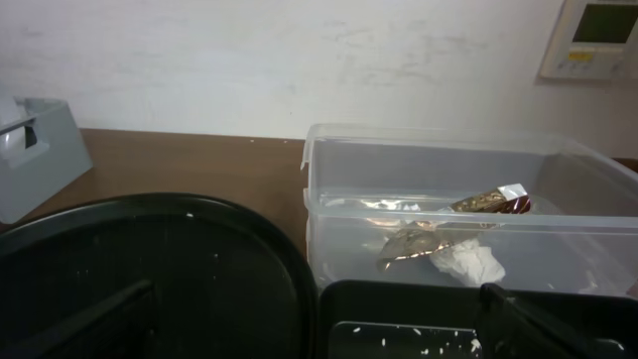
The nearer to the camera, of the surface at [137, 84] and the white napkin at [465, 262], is the white napkin at [465, 262].
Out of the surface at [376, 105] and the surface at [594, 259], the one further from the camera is the surface at [376, 105].
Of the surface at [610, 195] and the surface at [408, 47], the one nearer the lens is the surface at [610, 195].
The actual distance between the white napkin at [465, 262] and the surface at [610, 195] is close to 18.4 cm.
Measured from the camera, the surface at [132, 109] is 61.9 cm away.
